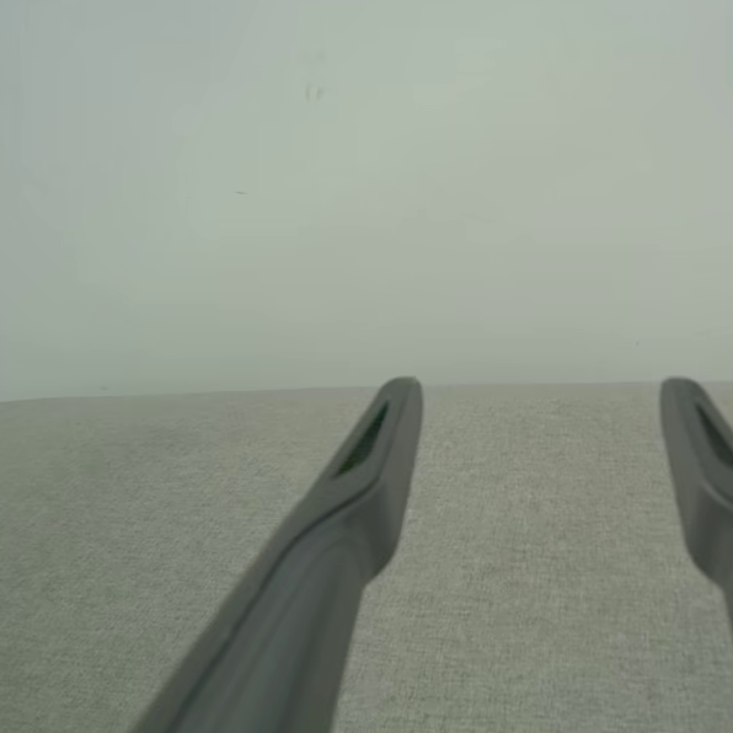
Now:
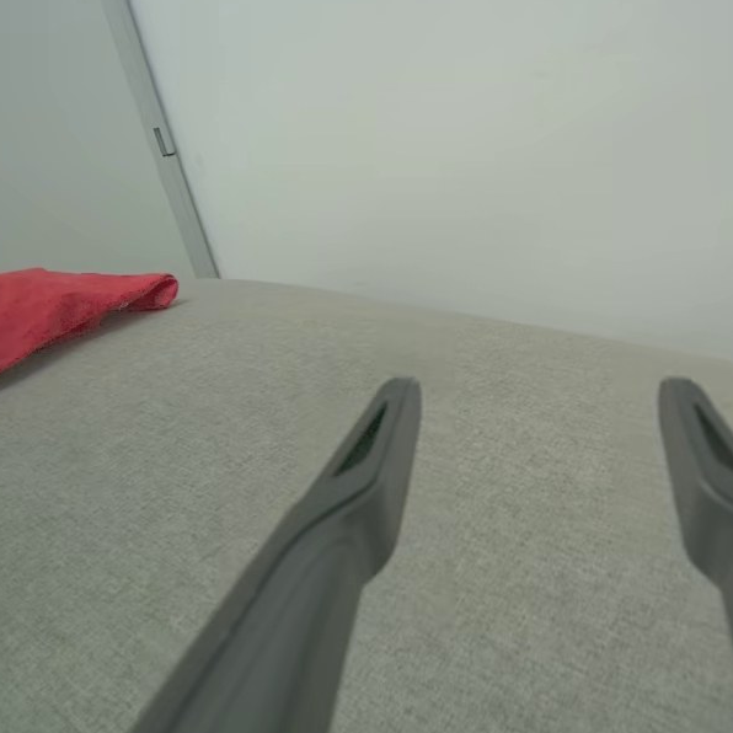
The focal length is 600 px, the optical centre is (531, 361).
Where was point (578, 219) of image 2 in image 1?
[301, 301]
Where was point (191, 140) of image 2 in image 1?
out of view
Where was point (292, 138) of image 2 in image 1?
[17, 264]
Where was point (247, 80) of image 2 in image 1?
out of view
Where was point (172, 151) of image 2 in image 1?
out of view
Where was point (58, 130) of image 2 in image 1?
out of view
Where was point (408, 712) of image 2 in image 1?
[180, 619]
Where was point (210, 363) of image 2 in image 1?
out of view
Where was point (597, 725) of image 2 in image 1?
hidden
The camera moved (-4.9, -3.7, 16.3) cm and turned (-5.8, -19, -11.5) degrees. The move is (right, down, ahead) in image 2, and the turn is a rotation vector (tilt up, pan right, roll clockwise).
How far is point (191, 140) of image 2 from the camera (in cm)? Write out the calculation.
Match in image 1: out of view, so can't triangulate
Depth by eye ≈ 78.6 cm
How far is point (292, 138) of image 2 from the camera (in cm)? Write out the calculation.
Match in image 1: (17, 264)
Lens distortion: too large to triangulate
Depth by eye ≈ 69.6 cm
